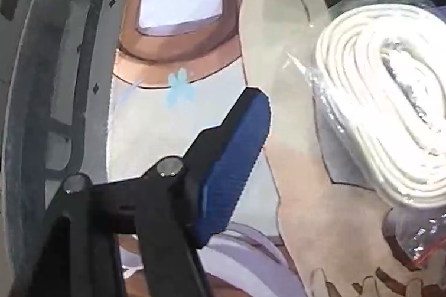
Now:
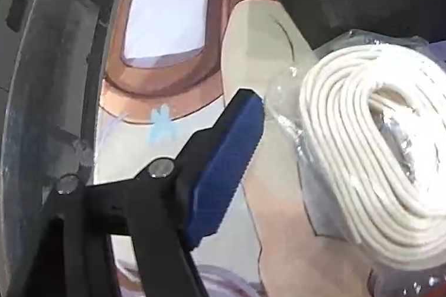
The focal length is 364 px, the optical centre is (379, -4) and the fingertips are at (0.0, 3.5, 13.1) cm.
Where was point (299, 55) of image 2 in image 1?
[315, 16]
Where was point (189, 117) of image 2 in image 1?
[207, 79]
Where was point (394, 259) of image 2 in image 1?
[410, 199]
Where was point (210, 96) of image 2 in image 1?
[228, 58]
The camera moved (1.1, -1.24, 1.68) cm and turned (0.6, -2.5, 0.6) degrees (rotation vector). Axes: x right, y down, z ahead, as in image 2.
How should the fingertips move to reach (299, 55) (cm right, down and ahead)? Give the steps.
In image 1: (315, 16)
Lens distortion: small
Corrected for the turn = (315, 16) rotated by (-0.6, 2.5, -0.6) degrees = (331, 20)
Disparity in y = 20 − 55 = -35 px
Pixels from centre = 20 − (-4) = 24 px
Depth = (focal length × move down − pixels from centre × move ahead) / disparity = (364 × (-1.24) − 24 × 1.68) / (-35) = (-451.36 − 40.32) / (-35) = -491.68 / (-35) = 14.0 cm
Right of the camera ≈ -3.2 cm
Down from the camera ≈ 2.4 cm
From the fingertips = (right, down, depth) − fingertips = (-3.2, 2.4, 14.0) − (0.0, 3.5, 13.1) = (-3.2, -1.1, 0.9) cm
Between the fingers? maybe
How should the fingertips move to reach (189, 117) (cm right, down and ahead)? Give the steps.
In image 1: (207, 79)
Lens distortion: too large to triangulate
Estimated depth ≈ 13.8 cm
Right of the camera ≈ -8.4 cm
Down from the camera ≈ 5.3 cm
From the fingertips = (right, down, depth) − fingertips = (-8.4, 5.3, 13.8) − (0.0, 3.5, 13.1) = (-8.4, 1.8, 0.7) cm
Between the fingers? no
